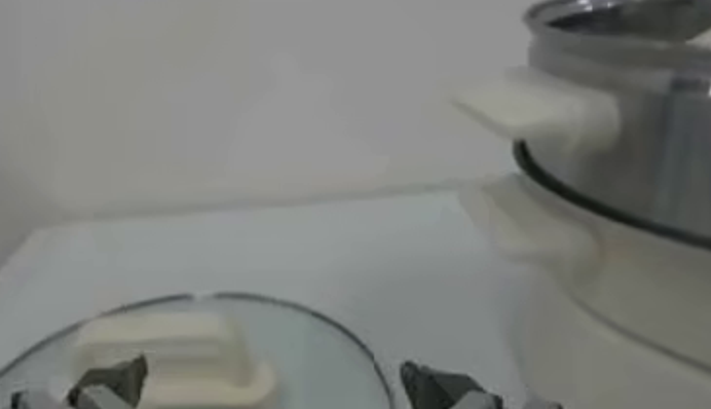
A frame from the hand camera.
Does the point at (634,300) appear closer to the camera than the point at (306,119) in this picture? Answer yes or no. yes
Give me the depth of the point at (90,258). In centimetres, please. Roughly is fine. 60
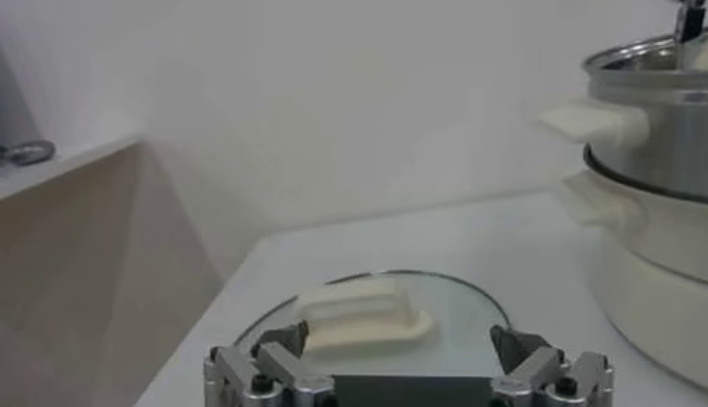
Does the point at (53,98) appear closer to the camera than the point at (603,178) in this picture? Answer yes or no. no
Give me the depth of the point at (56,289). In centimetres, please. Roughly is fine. 90
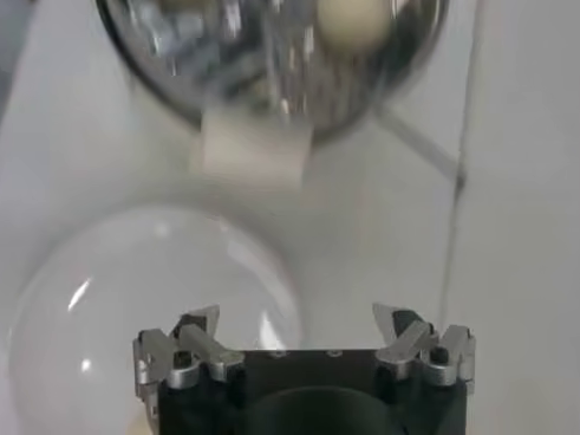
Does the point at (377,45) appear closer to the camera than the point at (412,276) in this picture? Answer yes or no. yes
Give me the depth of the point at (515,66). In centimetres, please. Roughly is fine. 63
